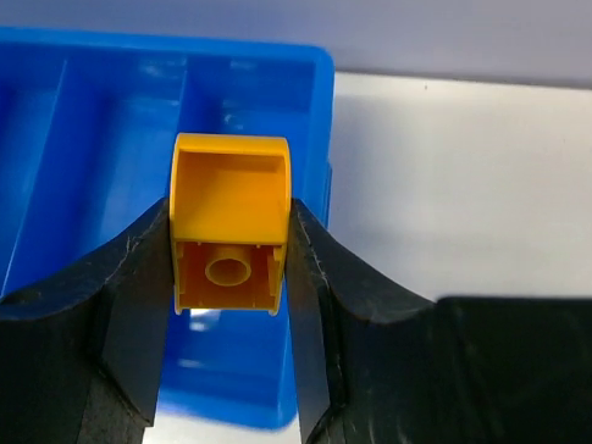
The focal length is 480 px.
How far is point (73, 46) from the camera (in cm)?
29.7
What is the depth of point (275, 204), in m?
0.132
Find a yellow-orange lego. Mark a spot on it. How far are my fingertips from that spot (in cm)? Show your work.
Where the fingertips would meet: at (230, 211), depth ≈ 14.9 cm
Yellow-orange lego: at (227, 198), depth ≈ 13.2 cm
Forward = object depth - fingertip depth = 13.2 - 14.9 = -1.7 cm
Right of the fingertips ≈ 0.0 cm
Down from the fingertips ≈ -0.6 cm
Total distance = sqrt(forward^2 + right^2 + down^2) = sqrt((-1.7)^2 + 0.0^2 + (-0.6)^2) = 1.8 cm
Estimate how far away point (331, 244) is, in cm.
10.4
